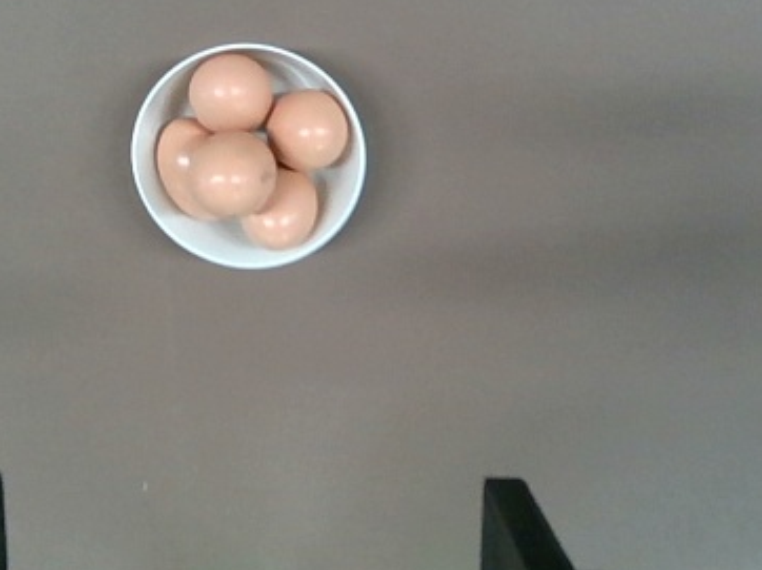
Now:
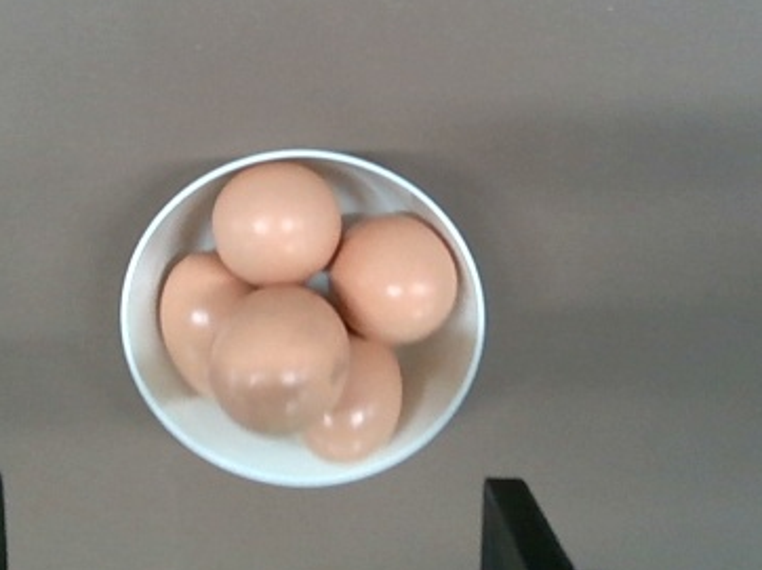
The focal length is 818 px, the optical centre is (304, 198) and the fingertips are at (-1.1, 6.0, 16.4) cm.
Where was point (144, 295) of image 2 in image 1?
[146, 145]
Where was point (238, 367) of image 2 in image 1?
[204, 176]
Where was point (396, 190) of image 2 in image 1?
[311, 73]
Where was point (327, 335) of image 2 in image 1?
[259, 155]
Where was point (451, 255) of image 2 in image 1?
[344, 115]
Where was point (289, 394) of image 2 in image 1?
[235, 188]
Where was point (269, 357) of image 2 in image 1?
[221, 166]
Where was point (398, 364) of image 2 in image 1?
[315, 190]
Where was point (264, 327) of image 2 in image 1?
[218, 150]
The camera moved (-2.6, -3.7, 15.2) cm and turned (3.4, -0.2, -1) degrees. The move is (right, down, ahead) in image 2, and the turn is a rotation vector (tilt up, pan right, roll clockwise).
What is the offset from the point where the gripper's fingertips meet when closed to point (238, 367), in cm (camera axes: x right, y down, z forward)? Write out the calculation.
Same point in image 1: (204, 176)
Lens distortion: small
Corrected for the turn = (204, 176) rotated by (-3.4, 0.2, 1) degrees = (207, 223)
Parallax in y = 223 - 367 = -144 px
Pixels from centre = 223 - 198 = 25 px
Depth = (focal length * move down - pixels from centre * move ahead) / parallax = (818 * (-3.7) - 25 * 15.2) / (-144) = (-3026.6 - 380) / (-144) = -3406.6 / (-144) = 23.7 cm
Right of the camera = (x - centre x) * depth / focal length = (238 - 304) * 23.7 / 818 = -1.9 cm
Down from the camera = (y - centre y) * depth / focal length = (367 - 198) * 23.7 / 818 = 4.9 cm
From the fingertips = (right, down, depth) - fingertips = (-1.9, 4.9, 23.7) - (-1.1, 6.0, 16.4) = (-0.8, -1.1, 7.3) cm
If I closed now, would that point be between the fingertips? no
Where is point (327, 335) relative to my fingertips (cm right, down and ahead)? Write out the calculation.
Same point in image 1: (259, 155)
Lens distortion: small
Corrected for the turn = (259, 155) rotated by (-3.4, 0.2, 1) degrees = (262, 203)
Parallax in y = 203 - 335 = -132 px
Pixels from centre = 203 - 198 = 5 px
Depth = (focal length * move down - pixels from centre * move ahead) / parallax = (818 * (-3.7) - 5 * 15.2) / (-132) = (-3026.6 - 76) / (-132) = -3102.6 / (-132) = 23.5 cm
Right of the camera = (x - centre x) * depth / focal length = (327 - 304) * 23.5 / 818 = 0.7 cm
Down from the camera = (y - centre y) * depth / focal length = (335 - 198) * 23.5 / 818 = 3.9 cm
From the fingertips = (right, down, depth) - fingertips = (0.7, 3.9, 23.5) - (-1.1, 6.0, 16.4) = (1.8, -2.1, 7.1) cm
If I closed now, would that point be between the fingertips? no
